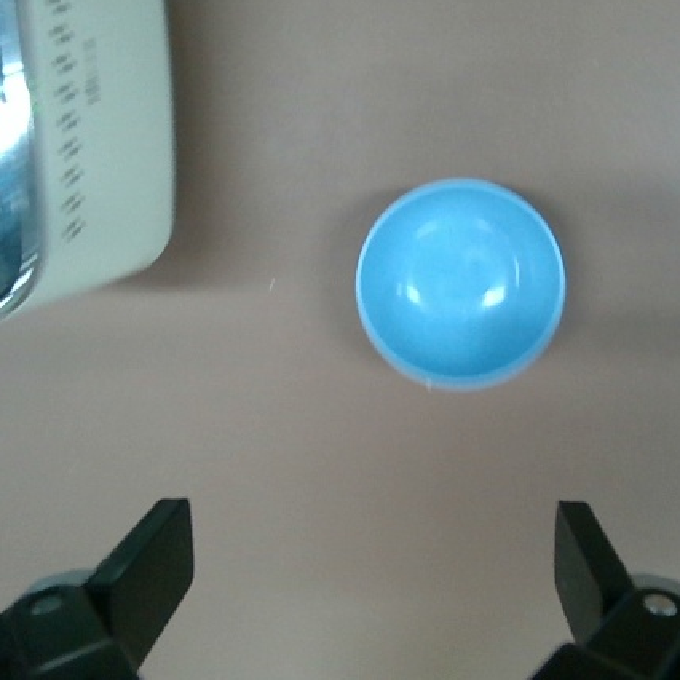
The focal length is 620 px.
(1) Please check if the blue bowl's width goes beyond 300 millimetres. Return JSON.
Solution: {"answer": false}
